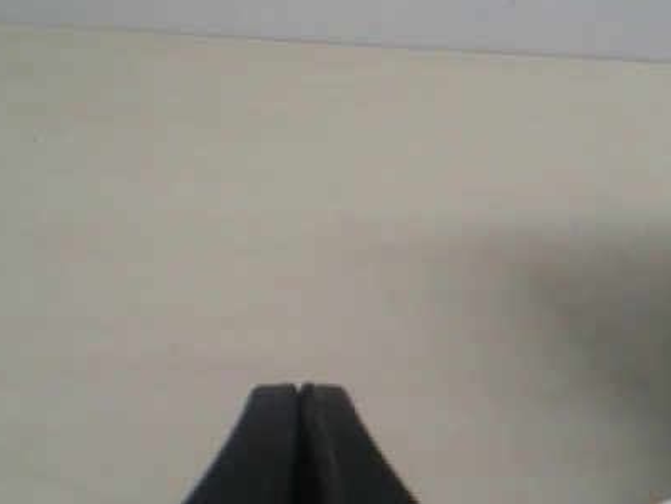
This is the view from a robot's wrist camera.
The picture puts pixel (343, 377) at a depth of 0.37 m.
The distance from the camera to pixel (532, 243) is 0.47 m.
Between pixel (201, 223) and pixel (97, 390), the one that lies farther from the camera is pixel (201, 223).
